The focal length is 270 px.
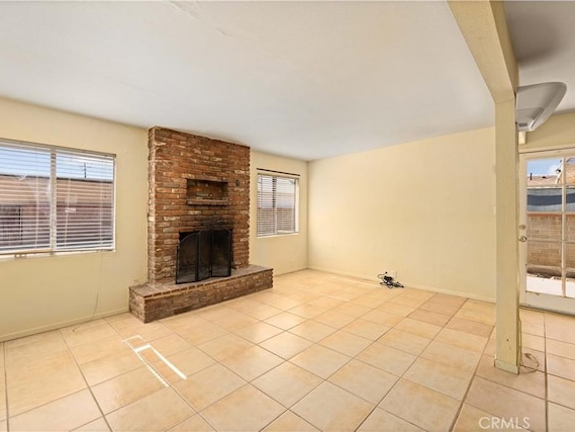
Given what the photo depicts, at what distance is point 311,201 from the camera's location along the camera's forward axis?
20.3 feet

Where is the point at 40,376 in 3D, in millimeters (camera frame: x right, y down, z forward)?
(-1989, 1299, 2250)

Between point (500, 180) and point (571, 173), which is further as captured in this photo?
point (571, 173)

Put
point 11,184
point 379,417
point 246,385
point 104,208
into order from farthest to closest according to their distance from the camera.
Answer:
point 104,208, point 11,184, point 246,385, point 379,417

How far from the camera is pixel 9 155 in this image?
9.69 feet

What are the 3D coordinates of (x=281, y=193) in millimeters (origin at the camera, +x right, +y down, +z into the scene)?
(-122, -476, 5833)

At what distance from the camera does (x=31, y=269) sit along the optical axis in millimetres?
3030

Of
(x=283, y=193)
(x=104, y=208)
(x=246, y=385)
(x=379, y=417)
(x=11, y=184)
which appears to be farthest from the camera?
(x=283, y=193)

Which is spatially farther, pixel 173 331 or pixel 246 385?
pixel 173 331

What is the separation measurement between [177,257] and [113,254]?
2.50ft

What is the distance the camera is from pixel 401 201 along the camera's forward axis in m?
4.71

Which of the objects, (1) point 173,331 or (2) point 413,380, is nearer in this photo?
(2) point 413,380

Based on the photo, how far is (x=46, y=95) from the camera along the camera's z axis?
2.76 metres

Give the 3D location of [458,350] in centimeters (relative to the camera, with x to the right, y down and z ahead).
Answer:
(162, 127, 253)

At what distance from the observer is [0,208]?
2.89 metres

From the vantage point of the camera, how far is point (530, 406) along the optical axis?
1.80 meters

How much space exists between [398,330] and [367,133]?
2709 mm

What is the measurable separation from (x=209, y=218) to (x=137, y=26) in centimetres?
296

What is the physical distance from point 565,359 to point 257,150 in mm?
4812

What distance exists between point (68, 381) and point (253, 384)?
1.46 meters

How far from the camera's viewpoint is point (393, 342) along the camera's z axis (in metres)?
2.71

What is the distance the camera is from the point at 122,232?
3664mm

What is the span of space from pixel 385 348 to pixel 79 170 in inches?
158
